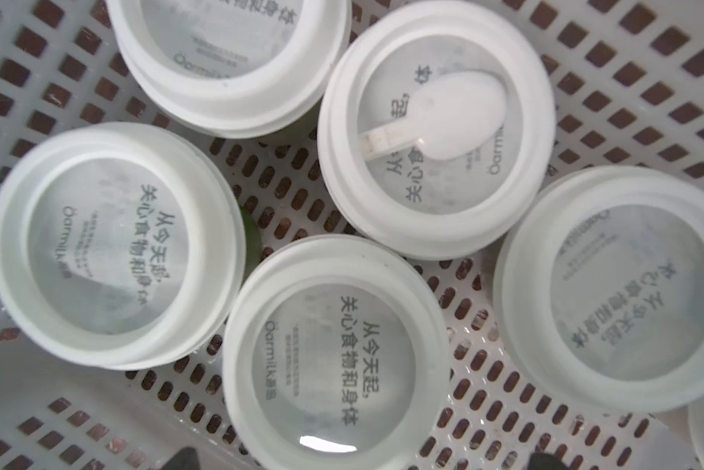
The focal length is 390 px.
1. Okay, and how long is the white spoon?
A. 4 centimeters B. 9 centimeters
A. 4 centimeters
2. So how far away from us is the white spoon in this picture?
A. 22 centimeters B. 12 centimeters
B. 12 centimeters
